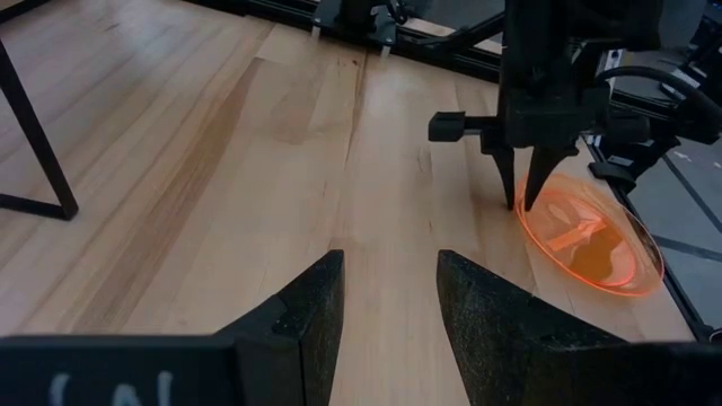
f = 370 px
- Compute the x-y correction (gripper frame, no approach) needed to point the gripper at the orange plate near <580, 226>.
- right by 0.220 m and down by 0.096 m
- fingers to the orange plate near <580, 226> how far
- 0.355 m
